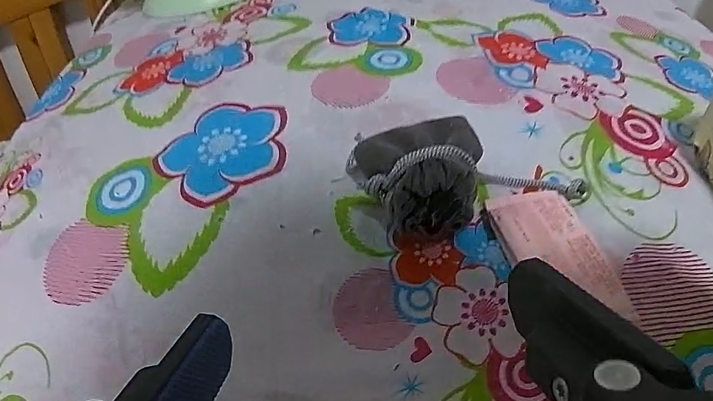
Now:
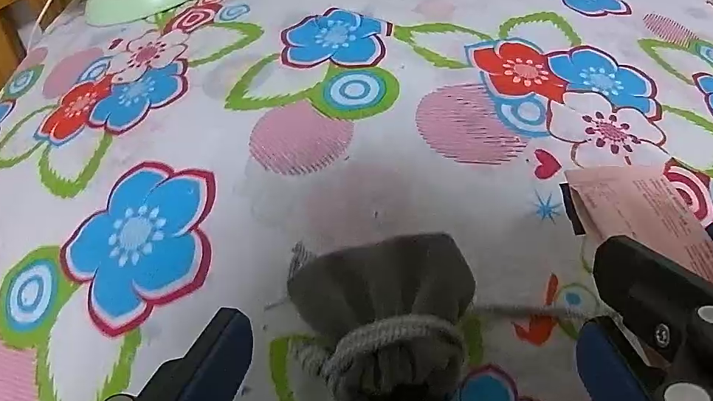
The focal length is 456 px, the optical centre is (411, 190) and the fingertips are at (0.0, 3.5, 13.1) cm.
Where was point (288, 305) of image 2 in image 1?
[348, 179]
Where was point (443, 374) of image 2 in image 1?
[465, 181]
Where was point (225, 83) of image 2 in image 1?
[285, 54]
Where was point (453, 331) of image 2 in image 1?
[470, 158]
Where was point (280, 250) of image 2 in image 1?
[340, 151]
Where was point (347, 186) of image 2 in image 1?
[387, 115]
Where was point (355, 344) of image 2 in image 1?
[405, 161]
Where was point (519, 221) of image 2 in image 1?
[512, 135]
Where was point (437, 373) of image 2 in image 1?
[461, 179]
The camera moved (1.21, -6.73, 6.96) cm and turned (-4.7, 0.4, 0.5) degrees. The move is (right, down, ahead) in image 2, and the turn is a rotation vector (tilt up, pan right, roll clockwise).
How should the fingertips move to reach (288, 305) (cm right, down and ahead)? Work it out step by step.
Match in image 1: (348, 179)
Lens distortion: small
Without the rotation = (348, 179) rotated by (4.7, -0.4, -0.5) degrees = (344, 142)
Shift in y = 142 - 305 = -163 px
Pixels from centre = 142 - 190 = -48 px
Depth = (focal length × move down - pixels from centre × move ahead) / shift = (456 × (-6.73) - (-48) × 6.96) / (-163) = (-3068.88 - (-334.08)) / (-163) = -2734.8 / (-163) = 16.8 cm
Right of the camera ≈ -4.8 cm
Down from the camera ≈ 4.4 cm
From the fingertips = (right, down, depth) - fingertips = (-4.8, 4.4, 16.8) - (0.0, 3.5, 13.1) = (-4.8, 0.9, 3.7) cm
Between the fingers? no
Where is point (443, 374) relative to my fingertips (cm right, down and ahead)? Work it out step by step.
Match in image 1: (465, 181)
Lens distortion: small
Without the rotation = (465, 181) rotated by (4.7, -0.4, -0.5) degrees = (462, 143)
Shift in y = 143 - 374 = -231 px
Pixels from centre = 143 - 190 = -47 px
Depth = (focal length × move down - pixels from centre × move ahead) / shift = (456 × (-6.73) - (-47) × 6.96) / (-231) = (-3068.88 - (-327.12)) / (-231) = -2741.76 / (-231) = 11.9 cm
Right of the camera ≈ 0.9 cm
Down from the camera ≈ 5.1 cm
From the fingertips = (right, down, depth) - fingertips = (0.9, 5.1, 11.9) - (0.0, 3.5, 13.1) = (0.9, 1.6, -1.2) cm
Between the fingers? maybe
